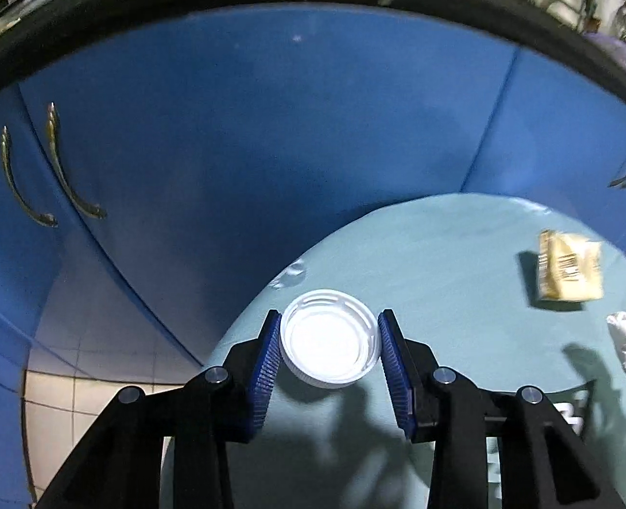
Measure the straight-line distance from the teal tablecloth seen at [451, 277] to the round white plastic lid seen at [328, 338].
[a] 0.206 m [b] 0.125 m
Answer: b
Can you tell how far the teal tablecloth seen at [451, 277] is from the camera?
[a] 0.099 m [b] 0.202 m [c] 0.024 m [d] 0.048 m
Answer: b
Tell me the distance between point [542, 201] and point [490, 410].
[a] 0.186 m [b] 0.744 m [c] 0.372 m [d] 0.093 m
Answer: c
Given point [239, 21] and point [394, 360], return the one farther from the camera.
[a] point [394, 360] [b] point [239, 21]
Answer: b
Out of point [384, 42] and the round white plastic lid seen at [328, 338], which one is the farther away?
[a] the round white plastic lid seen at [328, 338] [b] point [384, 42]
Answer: b
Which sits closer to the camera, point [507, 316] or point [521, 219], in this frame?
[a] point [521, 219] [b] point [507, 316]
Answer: b
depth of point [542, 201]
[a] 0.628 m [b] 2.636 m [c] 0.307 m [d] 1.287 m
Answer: c
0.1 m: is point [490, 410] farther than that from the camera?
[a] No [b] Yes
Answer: a
